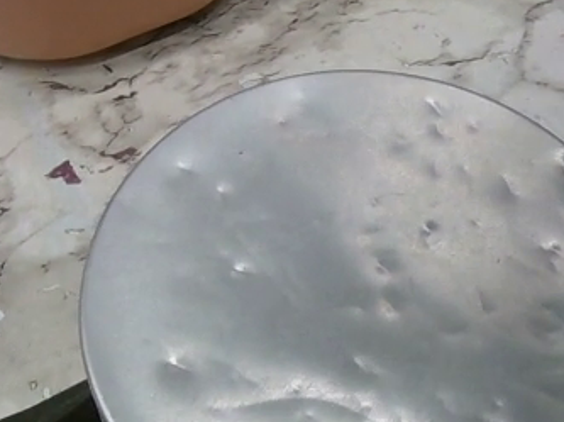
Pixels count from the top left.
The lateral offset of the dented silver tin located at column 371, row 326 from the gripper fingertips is 6 mm right.
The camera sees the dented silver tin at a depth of 90 mm.
